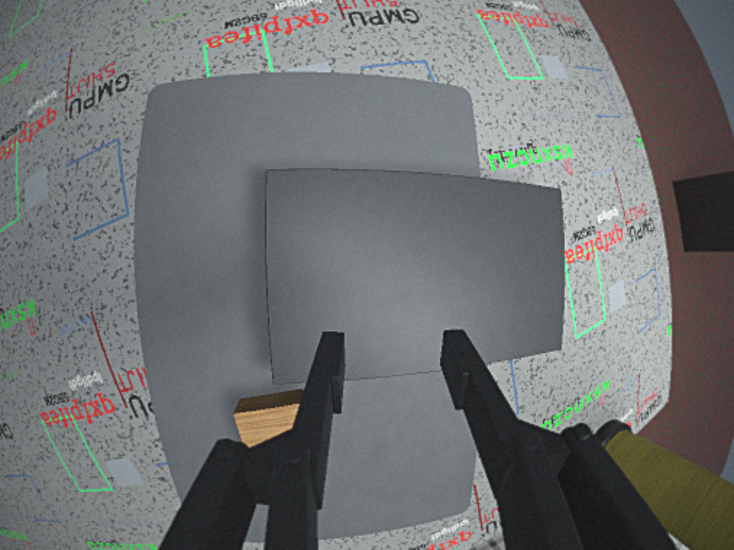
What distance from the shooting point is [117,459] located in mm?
201

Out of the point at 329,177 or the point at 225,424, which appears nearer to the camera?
the point at 329,177

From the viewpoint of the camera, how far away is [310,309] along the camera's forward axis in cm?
19.9

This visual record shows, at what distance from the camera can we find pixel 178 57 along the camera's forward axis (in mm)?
202

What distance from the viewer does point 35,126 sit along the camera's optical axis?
0.173 metres

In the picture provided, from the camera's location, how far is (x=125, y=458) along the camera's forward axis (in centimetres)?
20.3

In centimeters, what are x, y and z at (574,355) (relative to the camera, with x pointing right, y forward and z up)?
(21.2, 28.4, -8.3)

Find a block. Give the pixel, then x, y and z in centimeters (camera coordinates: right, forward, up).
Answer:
(267,416), at (-6.7, 20.0, -9.5)

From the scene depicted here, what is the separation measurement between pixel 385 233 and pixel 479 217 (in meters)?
0.070

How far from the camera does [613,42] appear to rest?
3.984ft

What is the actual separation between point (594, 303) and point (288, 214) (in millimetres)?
309

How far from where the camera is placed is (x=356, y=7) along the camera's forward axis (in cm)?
22.9

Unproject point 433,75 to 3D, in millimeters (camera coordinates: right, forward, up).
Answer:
(58, 245, 173)

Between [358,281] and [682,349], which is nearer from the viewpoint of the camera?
[358,281]

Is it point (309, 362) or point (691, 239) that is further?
point (691, 239)

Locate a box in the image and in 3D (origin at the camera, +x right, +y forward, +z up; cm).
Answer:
[408, 268], at (2.7, 21.1, 0.4)

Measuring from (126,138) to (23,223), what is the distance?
135mm

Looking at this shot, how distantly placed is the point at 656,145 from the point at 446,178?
206.7 cm

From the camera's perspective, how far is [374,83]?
23.3 centimetres
